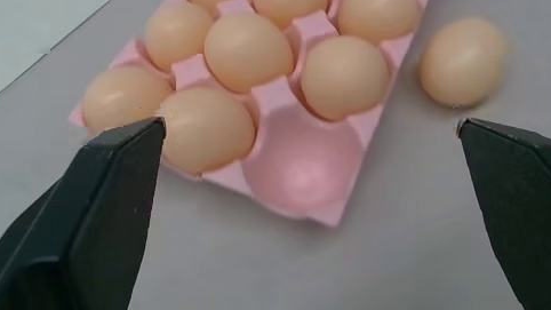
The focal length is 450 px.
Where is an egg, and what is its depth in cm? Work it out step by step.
Location: (464, 57)
Edges: (430, 96), (497, 29)
Span in the image = sqrt((497 - 430)**2 + (96 - 29)**2) = 95 px
True span ~ 4.1 cm
Distance from the camera = focal length * true span / span in the image = 450 * 4.1 / 95 = 19.4 cm
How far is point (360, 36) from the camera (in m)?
0.21
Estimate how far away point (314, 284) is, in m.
0.16
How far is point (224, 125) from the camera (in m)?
0.18
